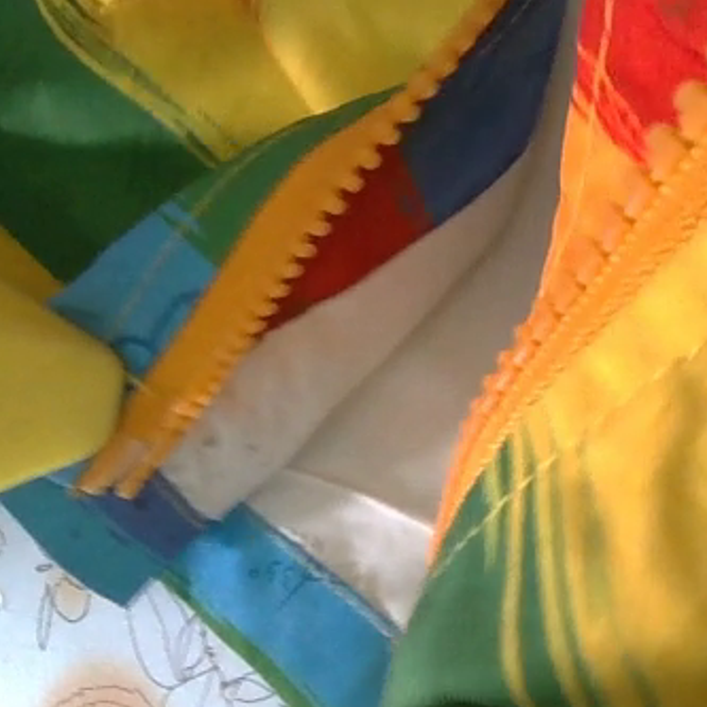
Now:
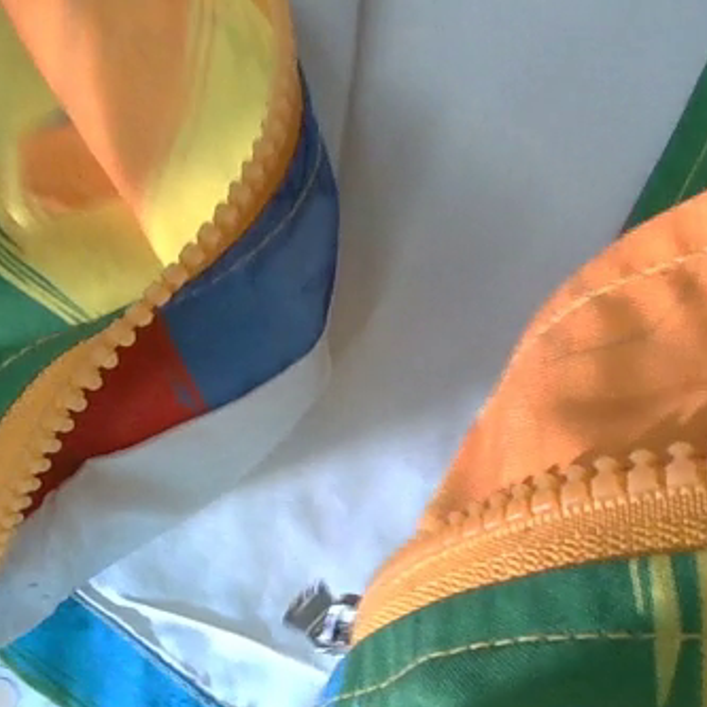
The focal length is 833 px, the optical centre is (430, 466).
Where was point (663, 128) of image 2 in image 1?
out of view
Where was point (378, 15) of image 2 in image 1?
out of view
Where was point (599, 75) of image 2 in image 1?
out of view
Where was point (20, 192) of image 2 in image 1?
out of view
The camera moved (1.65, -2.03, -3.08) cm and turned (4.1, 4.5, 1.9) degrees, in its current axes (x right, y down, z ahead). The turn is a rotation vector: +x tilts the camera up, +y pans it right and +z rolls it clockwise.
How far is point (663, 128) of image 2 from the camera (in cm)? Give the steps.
Match in image 1: out of view, so can't triangulate
Depth by eye ≈ 16.6 cm
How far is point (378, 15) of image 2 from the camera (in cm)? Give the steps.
Match in image 1: out of view, so can't triangulate
Depth by eye ≈ 18.3 cm
